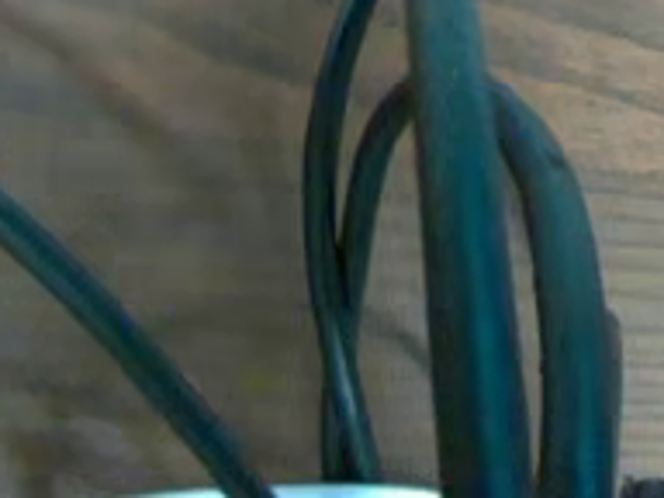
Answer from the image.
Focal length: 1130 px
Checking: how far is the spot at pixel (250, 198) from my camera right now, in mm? About 215 mm
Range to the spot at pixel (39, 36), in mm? About 211 mm
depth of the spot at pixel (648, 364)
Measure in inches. About 9.1 in
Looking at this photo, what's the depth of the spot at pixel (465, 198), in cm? About 7.5 cm
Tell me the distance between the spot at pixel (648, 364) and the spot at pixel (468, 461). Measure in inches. About 6.7 in
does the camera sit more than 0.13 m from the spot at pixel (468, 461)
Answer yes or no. No
